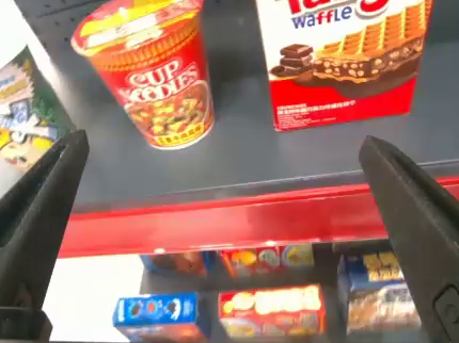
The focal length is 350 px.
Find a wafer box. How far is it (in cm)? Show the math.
Location: (346, 43)
Opposite edges: (265, 50), (423, 50)
Size in the image = 423 - 265 = 158 px
Real size ~ 9.8 cm
Depth = focal length * real size / size in the image = 350 * 9.8 / 158 = 21.7 cm
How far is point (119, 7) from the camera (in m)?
0.26
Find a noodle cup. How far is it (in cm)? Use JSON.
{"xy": [159, 65], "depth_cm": 23.0}
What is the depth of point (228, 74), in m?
0.35
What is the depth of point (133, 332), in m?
0.57
